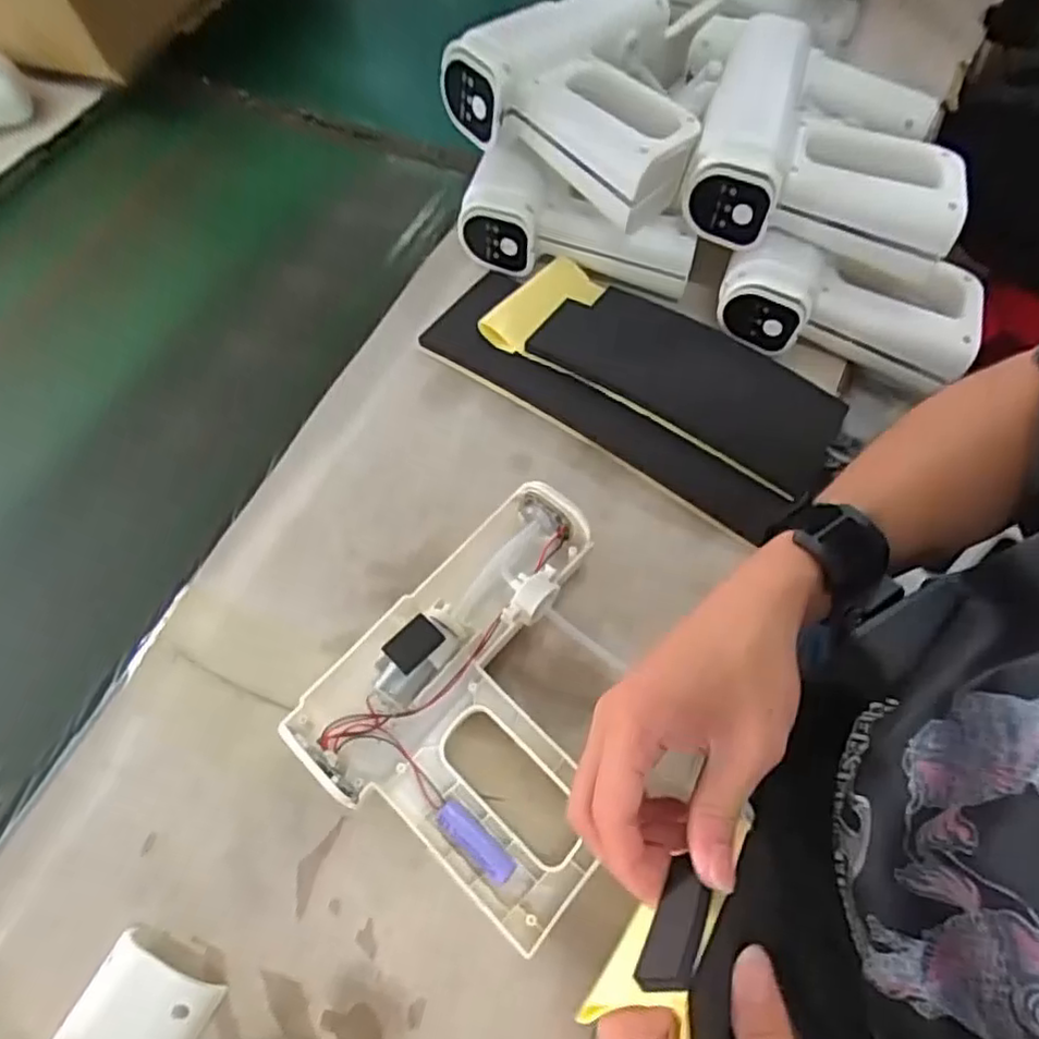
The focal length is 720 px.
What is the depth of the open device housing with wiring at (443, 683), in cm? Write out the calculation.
Edge pixels: (580, 512), (340, 803)
Physical size ≈ 21.9 cm
Size in pixels = √((580 - 340)² + (803 - 512)²) = 377 px
Depth = focal length × physical size / size in pixels = 720 × 21.9 / 377 = 41.8 cm
